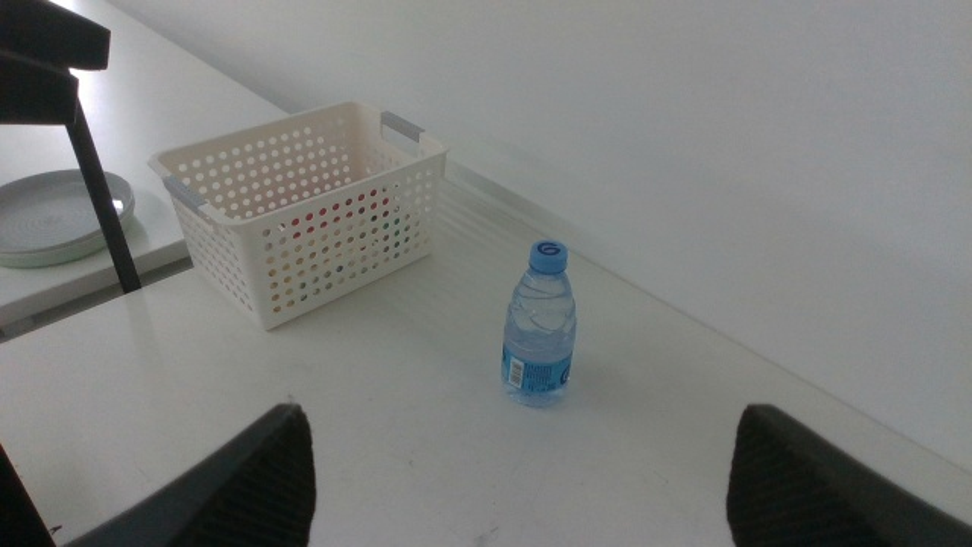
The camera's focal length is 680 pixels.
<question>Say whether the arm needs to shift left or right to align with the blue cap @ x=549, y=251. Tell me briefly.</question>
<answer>Measured against the claw, the blue cap @ x=549, y=251 lies right.</answer>
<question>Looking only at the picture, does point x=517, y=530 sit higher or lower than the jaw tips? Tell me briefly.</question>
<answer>Point x=517, y=530 is lower in the picture.</answer>
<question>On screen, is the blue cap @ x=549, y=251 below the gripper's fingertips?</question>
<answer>No.</answer>
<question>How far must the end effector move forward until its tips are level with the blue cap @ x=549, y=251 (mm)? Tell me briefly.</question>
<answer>The approach-axis offset between the TCP and the blue cap @ x=549, y=251 is 436 mm.</answer>
